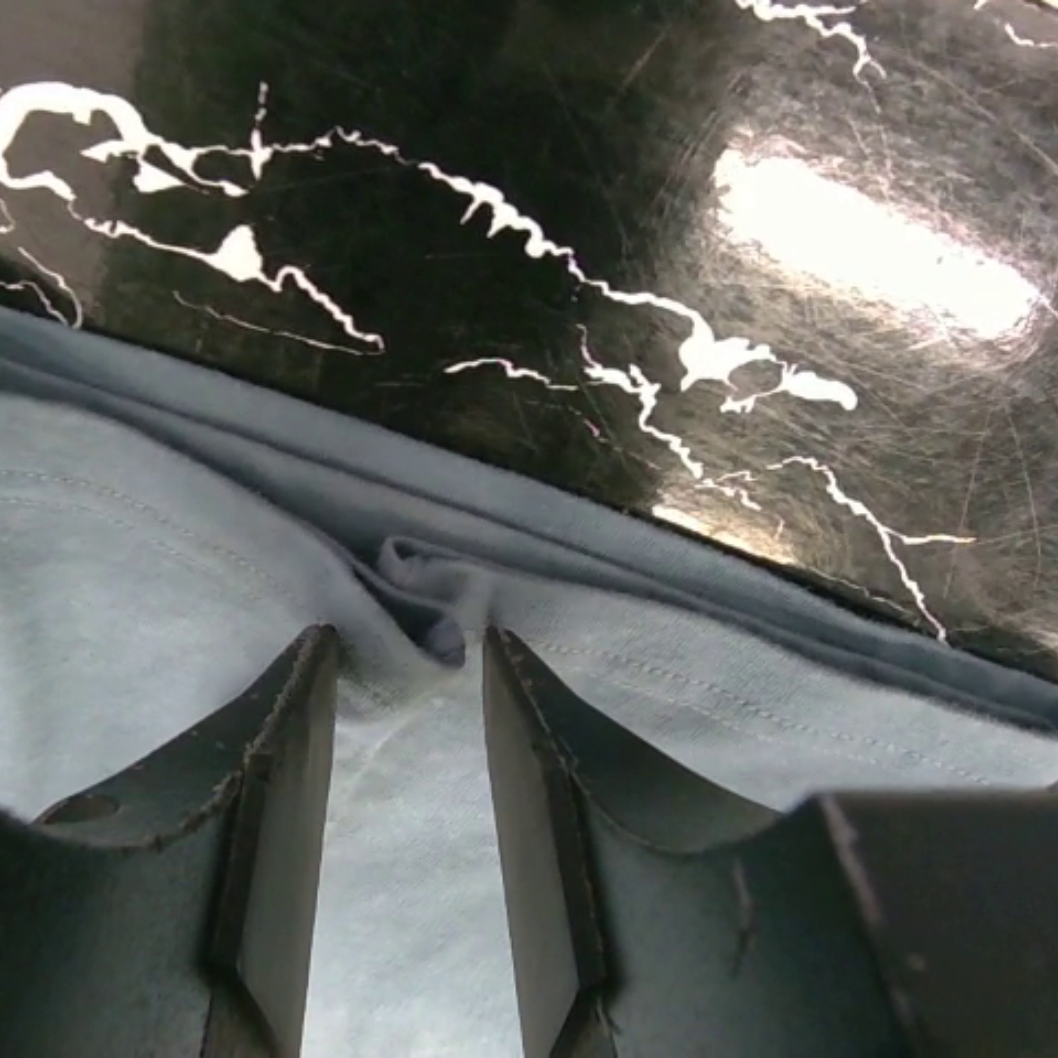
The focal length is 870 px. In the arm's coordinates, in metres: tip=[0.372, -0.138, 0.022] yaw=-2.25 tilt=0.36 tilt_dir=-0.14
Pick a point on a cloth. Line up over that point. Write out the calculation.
Cloth: at (62, 534)
Spot straight below the gripper: (409, 641)
Gap right in the picture ≈ -0.063 m
Gap up in the picture ≈ 0.016 m
Picture right, in the arm's axes = (cos(yaw), sin(yaw)) = (cos(-2.25), sin(-2.25)) = (-0.628, -0.778)
Picture up, in the arm's axes = (-sin(yaw), cos(yaw)) = (0.778, -0.628)
Move = gap right × picture right + gap up × picture up = -0.063 × (-0.628, -0.778) + 0.016 × (0.778, -0.628) = (0.052, 0.039) m
Goal = tip + move = (0.372, -0.138) + (0.052, 0.039) = (0.424, -0.099) m
Distance to move = √(0.052² + 0.039²) = 0.065 m
Lined up already (within 0.02 m)? 0.065 ≥ 0.02, so no
